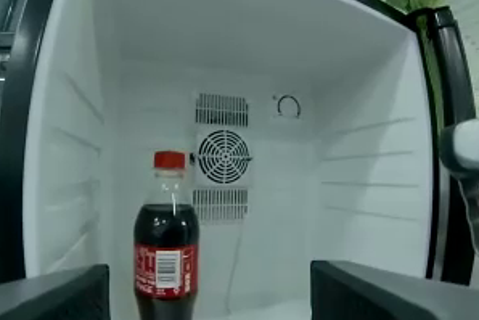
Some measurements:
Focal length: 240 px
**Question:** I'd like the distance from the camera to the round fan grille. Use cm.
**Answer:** 36.9

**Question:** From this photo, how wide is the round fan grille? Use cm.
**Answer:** 8.2

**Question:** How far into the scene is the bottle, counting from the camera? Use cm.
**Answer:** 20.4

